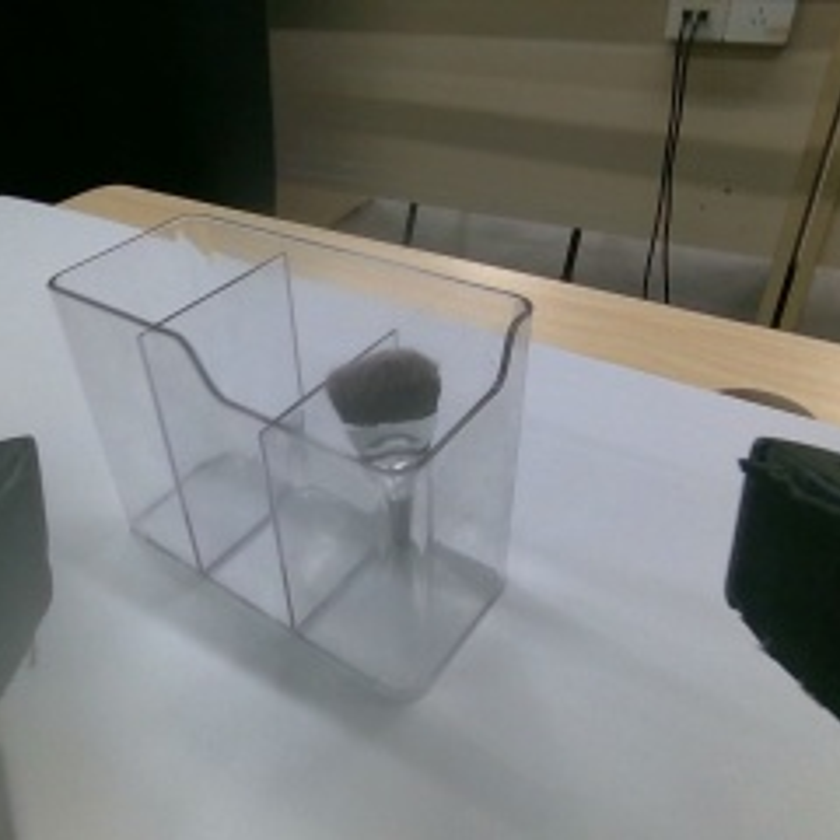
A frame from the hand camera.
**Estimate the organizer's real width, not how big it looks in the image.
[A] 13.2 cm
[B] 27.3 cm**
[A]

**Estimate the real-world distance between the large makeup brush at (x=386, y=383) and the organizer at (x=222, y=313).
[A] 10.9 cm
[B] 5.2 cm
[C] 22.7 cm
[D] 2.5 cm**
[B]

